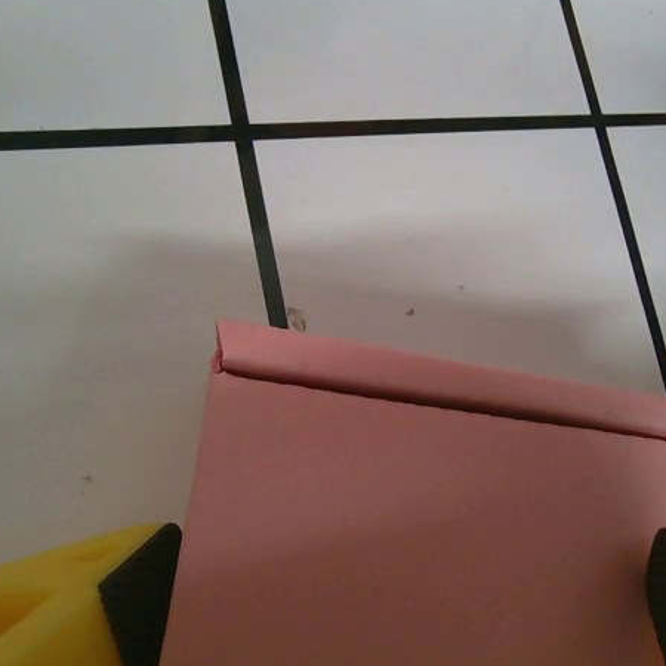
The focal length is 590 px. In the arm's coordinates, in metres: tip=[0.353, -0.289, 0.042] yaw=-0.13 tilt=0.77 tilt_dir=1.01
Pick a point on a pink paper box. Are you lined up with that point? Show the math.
Pink paper box: pixel (410, 523)
Going straight down, the gripper lands at: (421, 553)
Error right in the image ~ -0.007 m
Error up in the image ~ 0.006 m
Image right, in the arm's axes = (cos(yaw), sin(yaw)) = (cos(-0.13), sin(-0.13)) = (0.992, -0.130)
Image up, in the arm's axes = (-sin(yaw), cos(yaw)) = (0.130, 0.992)
Move = error right * image right + error up * image up = -0.007 * (0.992, -0.130) + 0.006 * (0.130, 0.992) = (-0.006, 0.007) m
New position = tip + move = (0.353, -0.289) + (-0.006, 0.007) = (0.347, -0.282) m
Distance to move = sqrt((-0.006)**2 + 0.007**2) = 0.009 m
Lined up (within 0.02 m)? 0.009 < 0.02, so yes
